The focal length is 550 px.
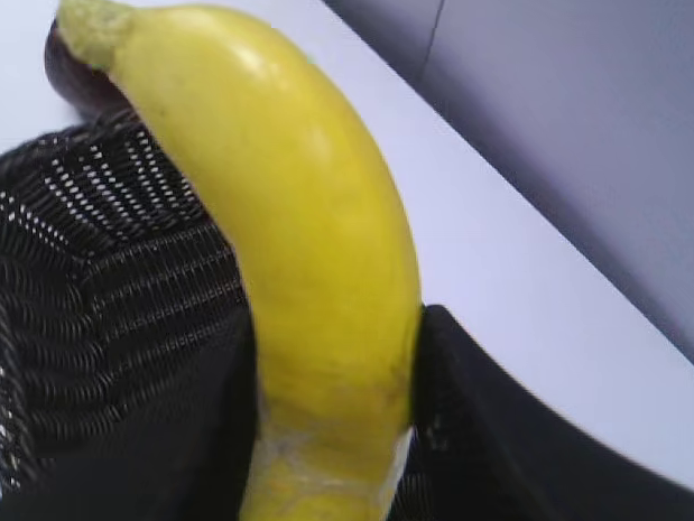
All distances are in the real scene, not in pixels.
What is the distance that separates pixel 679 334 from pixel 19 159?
1.476 feet

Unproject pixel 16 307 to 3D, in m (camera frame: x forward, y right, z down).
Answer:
(0.341, -0.203, 0.029)

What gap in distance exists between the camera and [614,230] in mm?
407

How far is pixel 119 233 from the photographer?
40.5 cm

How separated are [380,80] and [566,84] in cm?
15.0

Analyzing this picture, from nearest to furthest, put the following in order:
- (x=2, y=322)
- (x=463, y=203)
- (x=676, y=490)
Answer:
(x=676, y=490) → (x=2, y=322) → (x=463, y=203)

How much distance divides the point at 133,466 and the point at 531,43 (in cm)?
42.9

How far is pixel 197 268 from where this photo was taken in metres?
0.408

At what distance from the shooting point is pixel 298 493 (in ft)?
0.378

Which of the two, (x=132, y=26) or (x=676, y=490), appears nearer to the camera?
(x=676, y=490)

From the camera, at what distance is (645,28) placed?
34.3 cm

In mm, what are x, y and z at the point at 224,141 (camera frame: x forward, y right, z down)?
(92, -21, -20)

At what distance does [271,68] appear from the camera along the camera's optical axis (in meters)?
0.092

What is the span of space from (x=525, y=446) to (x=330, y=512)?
2.31 inches

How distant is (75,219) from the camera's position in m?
0.389

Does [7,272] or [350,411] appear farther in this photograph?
[7,272]

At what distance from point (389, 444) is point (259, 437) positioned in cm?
2.7

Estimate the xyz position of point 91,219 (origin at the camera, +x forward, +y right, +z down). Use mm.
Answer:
(394, -182, -30)

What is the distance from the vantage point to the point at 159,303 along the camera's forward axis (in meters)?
0.397

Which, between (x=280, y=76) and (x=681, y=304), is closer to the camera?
(x=280, y=76)

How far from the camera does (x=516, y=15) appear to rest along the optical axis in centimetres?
41.7

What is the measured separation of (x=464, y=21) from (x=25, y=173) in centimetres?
35.6

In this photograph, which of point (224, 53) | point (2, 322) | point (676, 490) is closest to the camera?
point (676, 490)
